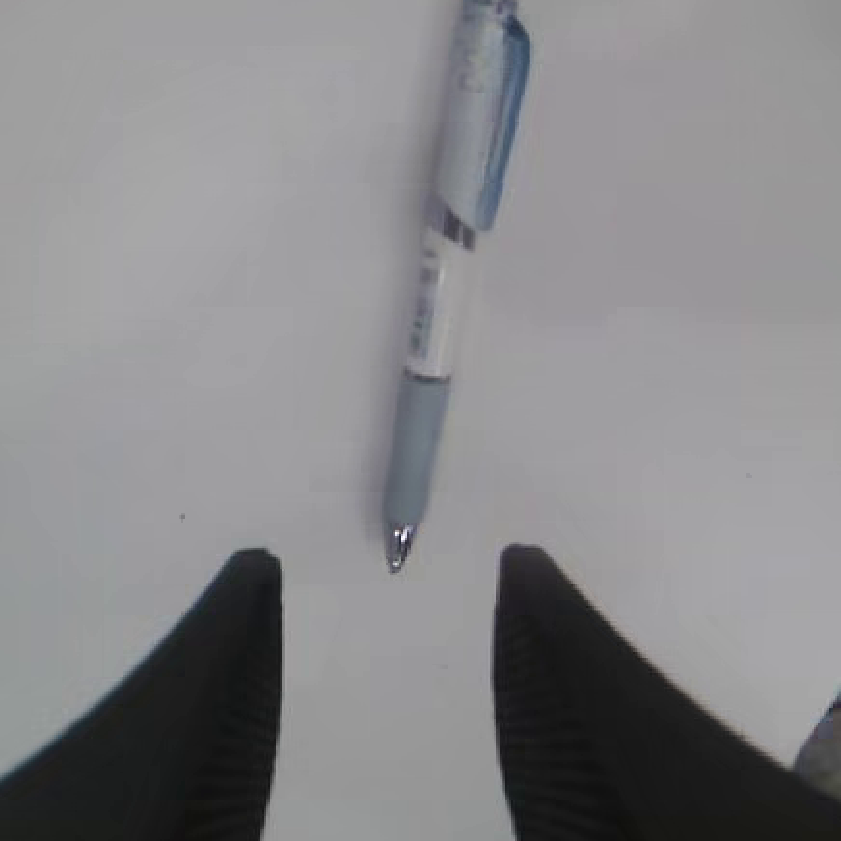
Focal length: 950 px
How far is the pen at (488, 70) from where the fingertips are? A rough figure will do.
Approximately 125 millimetres
